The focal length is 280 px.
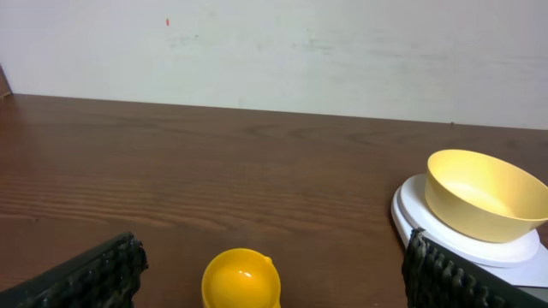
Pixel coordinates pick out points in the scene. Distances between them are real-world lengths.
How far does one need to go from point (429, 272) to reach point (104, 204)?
1.170ft

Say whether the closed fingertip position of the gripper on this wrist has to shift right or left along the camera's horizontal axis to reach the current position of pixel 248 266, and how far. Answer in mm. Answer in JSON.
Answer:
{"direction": "left", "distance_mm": 24}

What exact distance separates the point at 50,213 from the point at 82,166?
96mm

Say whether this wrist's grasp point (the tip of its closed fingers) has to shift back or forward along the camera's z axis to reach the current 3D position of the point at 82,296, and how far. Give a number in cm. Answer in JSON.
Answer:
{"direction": "back", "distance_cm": 2.6}

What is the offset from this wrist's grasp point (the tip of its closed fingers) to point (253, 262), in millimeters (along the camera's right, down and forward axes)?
(-20, 64, 155)

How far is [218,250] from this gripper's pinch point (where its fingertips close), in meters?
0.216

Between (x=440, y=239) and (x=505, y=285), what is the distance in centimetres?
25.7

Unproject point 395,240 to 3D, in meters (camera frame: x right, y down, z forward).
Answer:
(0.137, 0.101, 0.321)

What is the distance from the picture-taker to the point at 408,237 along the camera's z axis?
0.300m

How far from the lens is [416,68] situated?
567 millimetres

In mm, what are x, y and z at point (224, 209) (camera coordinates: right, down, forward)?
(-64, 68, 343)

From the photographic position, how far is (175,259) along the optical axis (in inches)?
10.92

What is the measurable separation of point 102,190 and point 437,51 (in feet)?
2.069

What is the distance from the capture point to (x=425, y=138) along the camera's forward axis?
56.1 centimetres

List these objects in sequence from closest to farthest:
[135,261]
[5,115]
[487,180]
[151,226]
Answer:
[135,261] → [151,226] → [487,180] → [5,115]

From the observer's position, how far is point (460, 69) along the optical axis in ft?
1.872

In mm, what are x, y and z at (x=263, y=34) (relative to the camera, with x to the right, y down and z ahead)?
(-25, -229, 532)

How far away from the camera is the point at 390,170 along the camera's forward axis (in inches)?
17.62

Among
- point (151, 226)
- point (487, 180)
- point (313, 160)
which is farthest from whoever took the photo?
point (313, 160)

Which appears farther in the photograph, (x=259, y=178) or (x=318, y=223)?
(x=259, y=178)

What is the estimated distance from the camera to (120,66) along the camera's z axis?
0.560 m

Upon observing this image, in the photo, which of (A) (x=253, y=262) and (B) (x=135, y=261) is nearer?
(B) (x=135, y=261)

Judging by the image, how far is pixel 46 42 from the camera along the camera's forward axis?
53.7cm

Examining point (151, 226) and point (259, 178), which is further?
point (259, 178)

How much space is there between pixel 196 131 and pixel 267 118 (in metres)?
0.148

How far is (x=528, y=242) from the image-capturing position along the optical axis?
0.933ft

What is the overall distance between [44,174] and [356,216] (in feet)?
1.367
